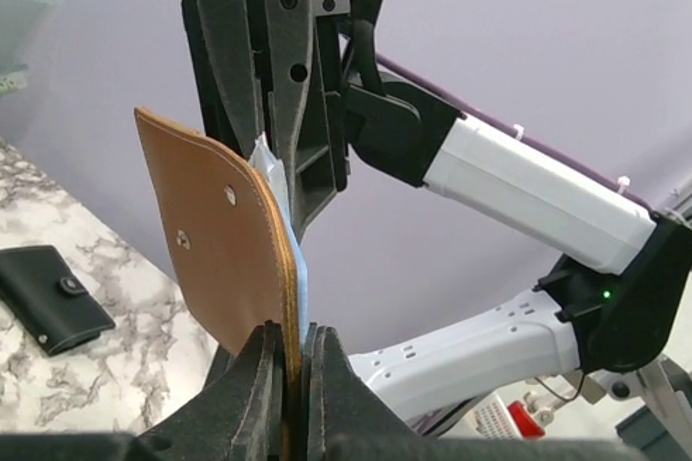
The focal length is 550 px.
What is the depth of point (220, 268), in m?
0.197
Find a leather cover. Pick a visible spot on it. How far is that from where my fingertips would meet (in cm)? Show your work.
Where the fingertips would meet: at (298, 339), depth ~ 14.9 cm
Leather cover: at (31, 277), depth ~ 48.6 cm
Forward = object depth - fingertip depth = 48.6 - 14.9 = 33.7 cm
Right of the fingertips ~ -25.2 cm
Down from the fingertips ~ -1.2 cm
Straight-line distance = sqrt(forward**2 + right**2 + down**2) = sqrt(33.7**2 + (-25.2)**2 + (-1.2)**2) = 42.1 cm
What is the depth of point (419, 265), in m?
0.750
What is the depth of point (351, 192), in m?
0.714
